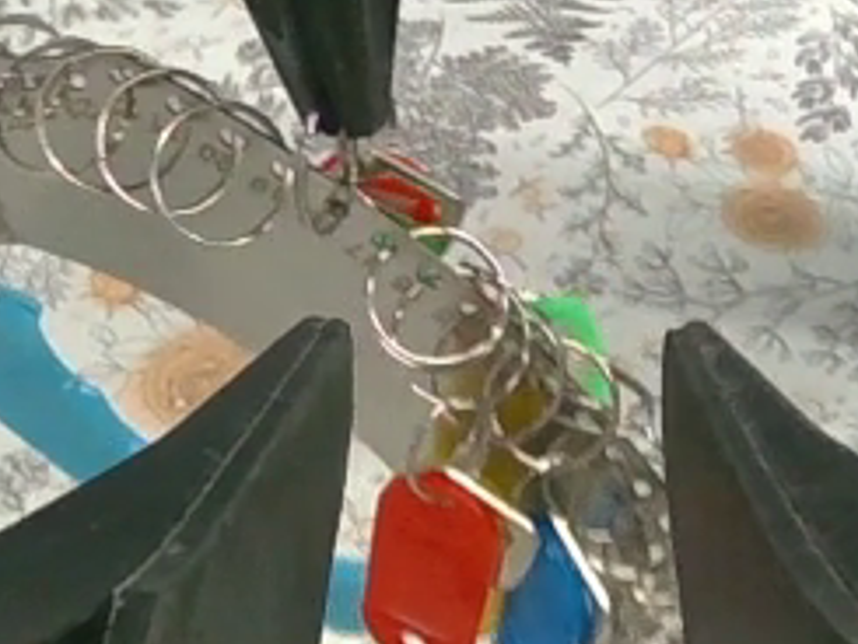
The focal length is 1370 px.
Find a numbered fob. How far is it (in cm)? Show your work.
Pixel: (551, 614)
Opposite edges: (506, 599), (598, 633)
Apparent size = sqrt((598 - 506)^2 + (633 - 599)^2) = 98 px
Physical size: about 1.7 cm
Distance = focal length * physical size / apparent size = 1370 * 1.7 / 98 = 23.8 cm
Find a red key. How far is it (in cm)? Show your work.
Pixel: (436, 540)
Opposite edges: (371, 563), (495, 583)
Apparent size = sqrt((495 - 371)^2 + (583 - 563)^2) = 126 px
Physical size: about 2.2 cm
Distance = focal length * physical size / apparent size = 1370 * 2.2 / 126 = 23.9 cm
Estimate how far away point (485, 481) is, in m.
0.221
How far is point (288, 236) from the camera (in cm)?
21.3
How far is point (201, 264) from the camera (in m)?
0.218
